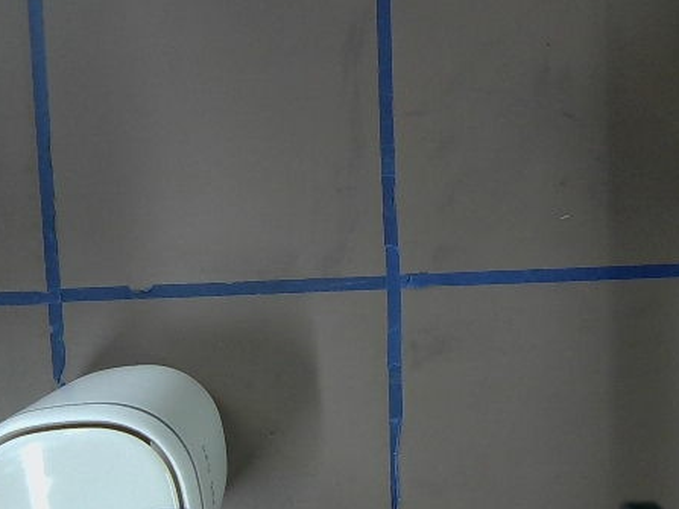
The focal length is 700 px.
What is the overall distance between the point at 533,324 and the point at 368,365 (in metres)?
0.12

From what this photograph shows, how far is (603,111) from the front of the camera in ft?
1.63

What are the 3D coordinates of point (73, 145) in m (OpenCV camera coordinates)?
(-0.187, -0.077, 0.499)

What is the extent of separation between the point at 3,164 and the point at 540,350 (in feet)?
1.33

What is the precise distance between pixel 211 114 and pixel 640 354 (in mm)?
356

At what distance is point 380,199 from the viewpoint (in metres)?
0.50

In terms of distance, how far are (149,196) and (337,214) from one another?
134 mm

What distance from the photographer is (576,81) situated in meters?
0.49

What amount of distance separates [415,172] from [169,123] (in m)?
0.18

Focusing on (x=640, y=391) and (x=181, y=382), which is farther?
(x=640, y=391)

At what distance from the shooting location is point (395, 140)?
0.50 metres

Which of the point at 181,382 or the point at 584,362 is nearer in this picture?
the point at 181,382

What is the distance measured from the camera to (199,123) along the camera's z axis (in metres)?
0.50

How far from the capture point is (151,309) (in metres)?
0.51

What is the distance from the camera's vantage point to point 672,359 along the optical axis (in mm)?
511

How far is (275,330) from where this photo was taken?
0.51 metres

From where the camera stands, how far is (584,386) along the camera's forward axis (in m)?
0.51

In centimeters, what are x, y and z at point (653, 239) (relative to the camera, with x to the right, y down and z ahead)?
(22.8, -1.1, 50.4)

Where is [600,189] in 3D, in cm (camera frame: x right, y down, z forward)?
(18.8, -4.7, 50.1)

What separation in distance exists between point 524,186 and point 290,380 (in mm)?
220

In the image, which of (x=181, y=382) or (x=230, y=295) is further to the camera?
(x=230, y=295)
